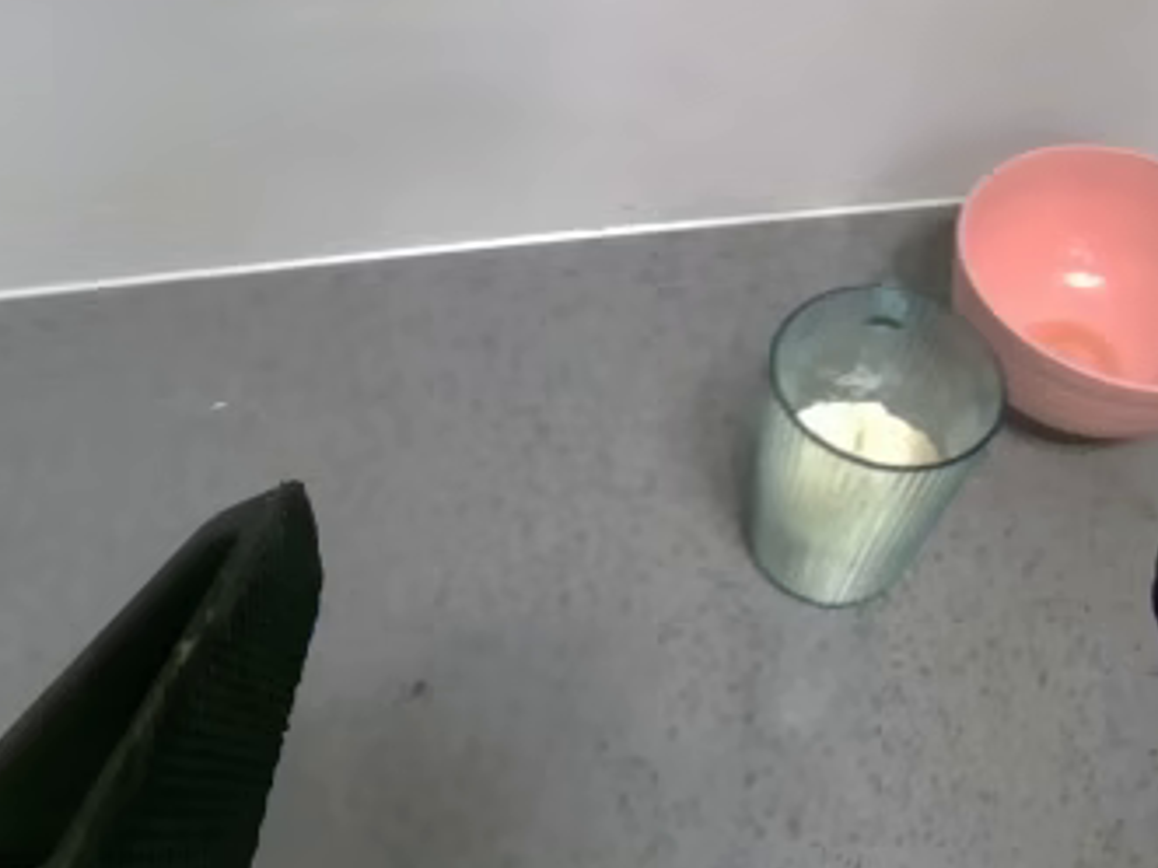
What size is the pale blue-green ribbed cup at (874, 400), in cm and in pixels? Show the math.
True size ~ 12.2 cm
Opposite edges: (763, 572), (936, 305)
Size in the image = sqrt((936 - 763)**2 + (572 - 305)**2) = 318 px
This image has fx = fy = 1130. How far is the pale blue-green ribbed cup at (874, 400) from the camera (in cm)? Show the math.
Distance from the camera = focal length * true size / size in the image = 1130 * 12.2 / 318 = 43.4 cm
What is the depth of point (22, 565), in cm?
45.9
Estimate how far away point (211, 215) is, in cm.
51.9
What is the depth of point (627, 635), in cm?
45.7
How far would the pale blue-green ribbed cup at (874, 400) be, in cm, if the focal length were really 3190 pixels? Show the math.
Distance from the camera = focal length * true size / size in the image = 3190 * 12.2 / 318 = 122.4 cm
